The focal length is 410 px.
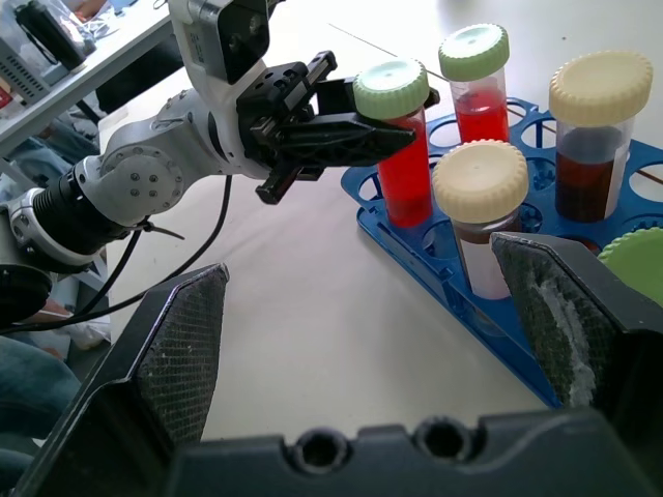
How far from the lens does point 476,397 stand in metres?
0.210

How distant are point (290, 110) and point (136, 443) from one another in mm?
190

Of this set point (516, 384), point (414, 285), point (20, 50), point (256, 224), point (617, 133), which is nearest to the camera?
point (617, 133)

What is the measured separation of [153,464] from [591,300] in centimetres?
7.5

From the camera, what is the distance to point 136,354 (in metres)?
0.063

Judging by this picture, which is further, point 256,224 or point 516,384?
point 256,224

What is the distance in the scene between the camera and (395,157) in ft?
0.686

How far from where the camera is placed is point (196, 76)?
0.209 meters

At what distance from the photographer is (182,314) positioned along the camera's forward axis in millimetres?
77

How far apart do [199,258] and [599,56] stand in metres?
0.302

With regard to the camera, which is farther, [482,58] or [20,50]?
[20,50]

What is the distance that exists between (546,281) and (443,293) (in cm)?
15.2

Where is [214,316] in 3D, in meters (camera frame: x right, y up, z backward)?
(-0.026, -0.015, -0.094)

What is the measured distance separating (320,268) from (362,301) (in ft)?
0.151

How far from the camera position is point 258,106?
0.702 ft

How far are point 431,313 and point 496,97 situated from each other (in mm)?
128

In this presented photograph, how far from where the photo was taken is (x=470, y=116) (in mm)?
224

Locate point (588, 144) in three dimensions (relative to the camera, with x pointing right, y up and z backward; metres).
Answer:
(0.110, 0.045, -0.168)

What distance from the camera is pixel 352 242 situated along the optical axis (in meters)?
0.311

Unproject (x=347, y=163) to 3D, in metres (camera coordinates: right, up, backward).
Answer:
(0.011, 0.045, -0.207)

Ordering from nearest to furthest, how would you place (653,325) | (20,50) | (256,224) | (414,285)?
(653,325) < (414,285) < (256,224) < (20,50)

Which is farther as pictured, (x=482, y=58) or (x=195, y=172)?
(x=195, y=172)

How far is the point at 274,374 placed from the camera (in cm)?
25.8
